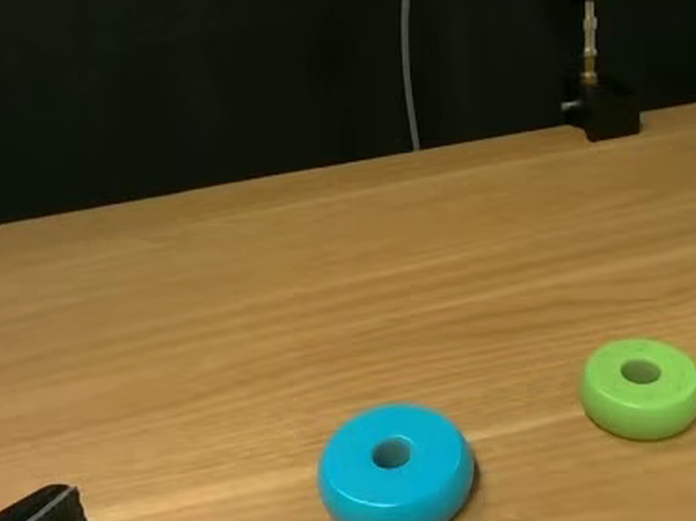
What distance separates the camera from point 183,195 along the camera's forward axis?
60.8cm

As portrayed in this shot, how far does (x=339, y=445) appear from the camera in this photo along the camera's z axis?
29.3 centimetres

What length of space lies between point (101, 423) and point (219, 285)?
0.13m

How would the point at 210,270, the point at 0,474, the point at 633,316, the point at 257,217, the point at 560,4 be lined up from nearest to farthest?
1. the point at 0,474
2. the point at 633,316
3. the point at 210,270
4. the point at 257,217
5. the point at 560,4

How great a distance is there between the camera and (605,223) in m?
0.46

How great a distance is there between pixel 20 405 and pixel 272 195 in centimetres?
25.4

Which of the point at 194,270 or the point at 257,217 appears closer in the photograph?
the point at 194,270

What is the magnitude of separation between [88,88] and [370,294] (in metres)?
0.38

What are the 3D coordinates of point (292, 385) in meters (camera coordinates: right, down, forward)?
(-0.028, 0.063, 0.364)

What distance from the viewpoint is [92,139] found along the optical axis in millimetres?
683

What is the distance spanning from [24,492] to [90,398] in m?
0.06

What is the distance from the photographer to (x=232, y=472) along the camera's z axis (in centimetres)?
31.8

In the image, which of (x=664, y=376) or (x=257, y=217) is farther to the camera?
(x=257, y=217)

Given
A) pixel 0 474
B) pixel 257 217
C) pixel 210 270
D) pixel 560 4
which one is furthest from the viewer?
pixel 560 4

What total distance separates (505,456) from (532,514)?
33 mm

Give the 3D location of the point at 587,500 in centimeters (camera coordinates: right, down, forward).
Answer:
(9.4, 9.4, 27.0)

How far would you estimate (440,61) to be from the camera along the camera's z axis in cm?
67.2

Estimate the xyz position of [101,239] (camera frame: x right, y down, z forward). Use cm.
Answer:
(-18.5, -1.6, 55.6)

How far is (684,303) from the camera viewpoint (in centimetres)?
36.8

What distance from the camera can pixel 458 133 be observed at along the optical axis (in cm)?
70.6

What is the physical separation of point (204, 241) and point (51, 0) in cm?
27.0

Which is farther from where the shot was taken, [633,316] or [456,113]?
[456,113]

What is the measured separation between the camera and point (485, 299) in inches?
15.88
